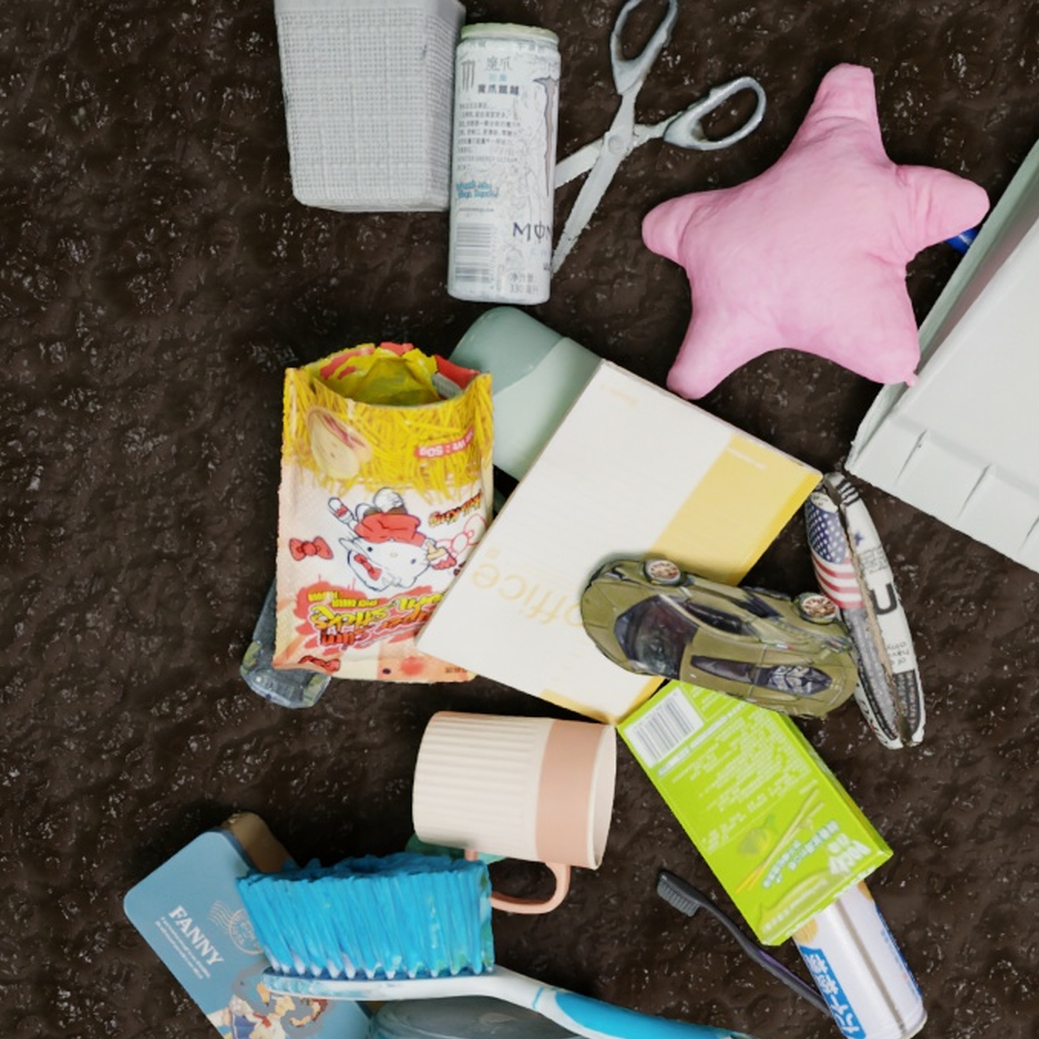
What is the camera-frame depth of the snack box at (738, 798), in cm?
80.3
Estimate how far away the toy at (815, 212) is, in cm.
76.4
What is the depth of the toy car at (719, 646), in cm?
77.4
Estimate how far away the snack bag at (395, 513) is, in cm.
78.3
